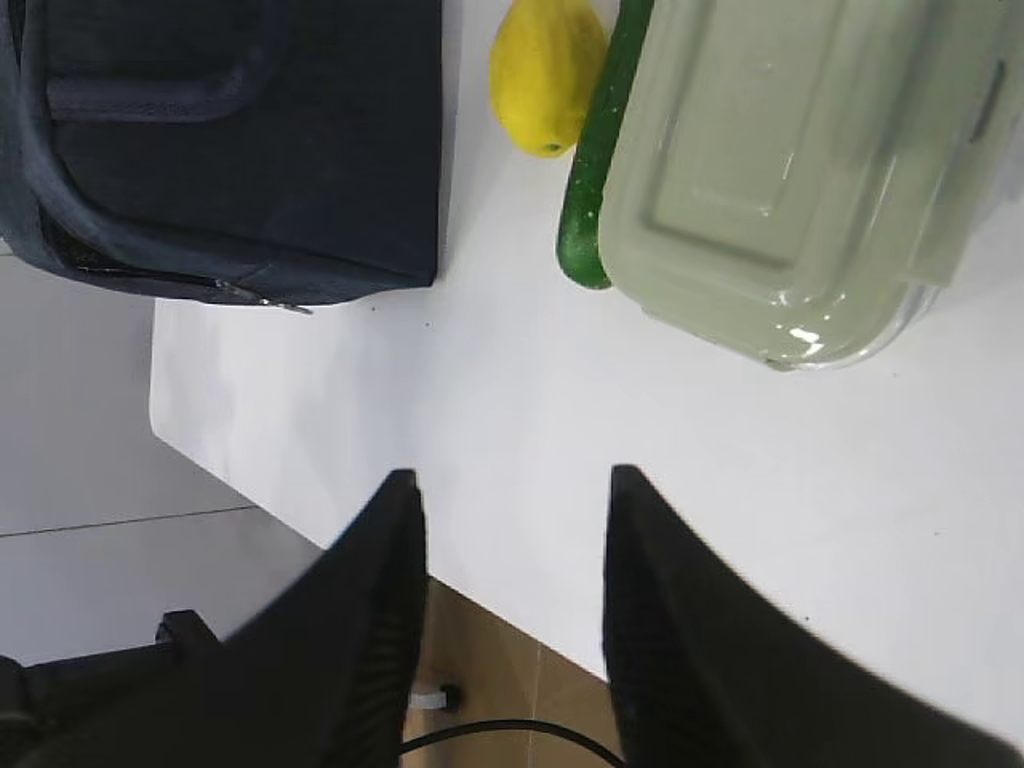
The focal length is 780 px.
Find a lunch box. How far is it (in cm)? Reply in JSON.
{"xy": [783, 162], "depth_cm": 20.1}
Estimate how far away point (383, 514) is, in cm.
10.0
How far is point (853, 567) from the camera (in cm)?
24.4
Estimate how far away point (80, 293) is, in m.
1.200
